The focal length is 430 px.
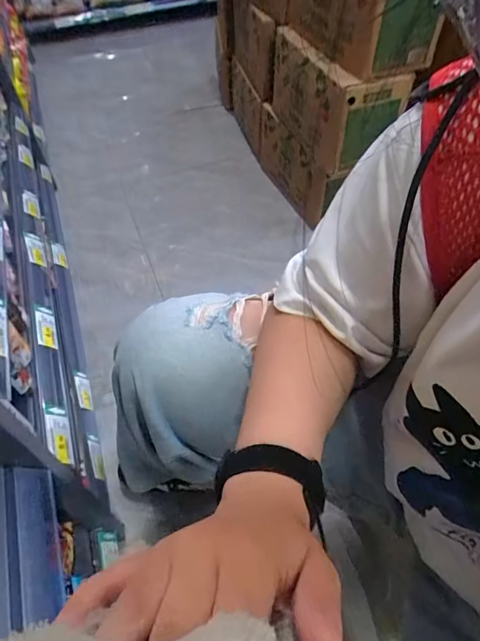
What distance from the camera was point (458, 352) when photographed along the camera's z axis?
10.82 inches

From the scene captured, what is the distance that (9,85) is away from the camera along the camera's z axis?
140.5 centimetres

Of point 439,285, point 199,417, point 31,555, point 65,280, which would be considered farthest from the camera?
point 65,280

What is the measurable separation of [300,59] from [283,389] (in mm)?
1199

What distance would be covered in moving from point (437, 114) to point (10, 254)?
83.0cm

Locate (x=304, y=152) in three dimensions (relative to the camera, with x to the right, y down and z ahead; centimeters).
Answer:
(18.9, -49.1, 127.3)

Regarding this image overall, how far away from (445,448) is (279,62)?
3.986 ft

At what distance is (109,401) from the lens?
40.77 inches

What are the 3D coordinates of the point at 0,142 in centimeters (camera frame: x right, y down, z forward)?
(-66.2, -49.2, 119.9)

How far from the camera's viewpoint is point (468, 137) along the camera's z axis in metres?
0.251

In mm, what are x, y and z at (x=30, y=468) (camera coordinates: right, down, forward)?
(-241, 170, 499)

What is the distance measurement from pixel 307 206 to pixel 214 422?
1.081 meters

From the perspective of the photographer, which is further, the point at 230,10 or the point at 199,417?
the point at 230,10

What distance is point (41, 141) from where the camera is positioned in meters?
1.755

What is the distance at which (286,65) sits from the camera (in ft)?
4.066

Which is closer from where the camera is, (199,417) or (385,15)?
(199,417)

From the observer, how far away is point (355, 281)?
0.340 metres

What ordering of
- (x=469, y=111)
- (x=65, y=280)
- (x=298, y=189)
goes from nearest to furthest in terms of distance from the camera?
1. (x=469, y=111)
2. (x=65, y=280)
3. (x=298, y=189)

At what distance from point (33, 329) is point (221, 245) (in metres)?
0.935

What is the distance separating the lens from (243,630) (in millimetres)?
135

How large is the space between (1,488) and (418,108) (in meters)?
0.543

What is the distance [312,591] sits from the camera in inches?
6.96

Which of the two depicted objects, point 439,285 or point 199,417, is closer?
point 439,285
